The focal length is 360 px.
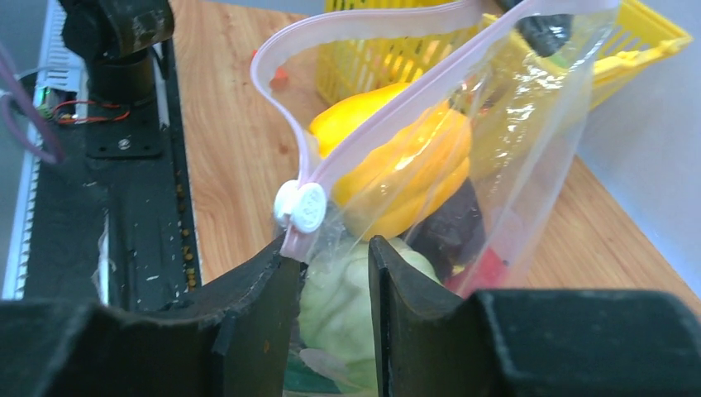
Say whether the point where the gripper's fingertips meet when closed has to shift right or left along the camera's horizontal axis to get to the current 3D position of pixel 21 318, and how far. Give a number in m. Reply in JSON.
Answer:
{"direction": "left", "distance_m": 0.024}

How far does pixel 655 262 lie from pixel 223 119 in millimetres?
699

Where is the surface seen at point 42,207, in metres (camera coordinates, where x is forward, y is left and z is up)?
(0.315, 0.273, -0.009)

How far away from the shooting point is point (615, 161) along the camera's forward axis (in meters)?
0.66

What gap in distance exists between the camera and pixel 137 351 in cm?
4.3

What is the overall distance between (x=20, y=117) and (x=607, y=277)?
75.8cm

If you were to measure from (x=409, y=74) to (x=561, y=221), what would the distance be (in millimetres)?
366

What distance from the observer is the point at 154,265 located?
32.0 centimetres

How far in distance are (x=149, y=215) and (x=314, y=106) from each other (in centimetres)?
27.6

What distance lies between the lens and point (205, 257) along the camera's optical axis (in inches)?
13.44

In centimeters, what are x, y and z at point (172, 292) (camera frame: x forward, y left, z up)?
(31.1, 15.4, -8.4)

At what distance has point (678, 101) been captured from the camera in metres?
0.57

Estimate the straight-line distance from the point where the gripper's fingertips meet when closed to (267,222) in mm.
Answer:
249

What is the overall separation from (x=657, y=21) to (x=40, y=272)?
798 mm

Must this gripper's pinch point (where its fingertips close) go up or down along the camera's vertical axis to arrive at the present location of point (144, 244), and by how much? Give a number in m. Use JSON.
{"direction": "down", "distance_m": 0.026}

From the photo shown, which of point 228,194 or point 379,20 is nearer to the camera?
point 379,20

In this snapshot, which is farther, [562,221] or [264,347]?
[562,221]

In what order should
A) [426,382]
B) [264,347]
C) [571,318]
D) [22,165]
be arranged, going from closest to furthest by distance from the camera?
[571,318] → [426,382] → [264,347] → [22,165]

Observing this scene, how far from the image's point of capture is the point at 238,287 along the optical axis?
8.8 cm

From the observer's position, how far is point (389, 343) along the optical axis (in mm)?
84

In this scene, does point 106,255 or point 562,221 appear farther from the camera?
point 562,221

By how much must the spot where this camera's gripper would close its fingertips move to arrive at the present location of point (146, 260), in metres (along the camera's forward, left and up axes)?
(0.170, 0.176, -0.039)

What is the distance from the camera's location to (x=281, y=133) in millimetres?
471

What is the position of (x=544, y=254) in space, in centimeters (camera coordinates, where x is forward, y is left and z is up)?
(49.5, -27.8, -8.1)

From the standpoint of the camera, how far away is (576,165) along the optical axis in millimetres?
675

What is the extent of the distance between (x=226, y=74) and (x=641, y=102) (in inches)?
27.56

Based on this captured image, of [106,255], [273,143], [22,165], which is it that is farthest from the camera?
[273,143]
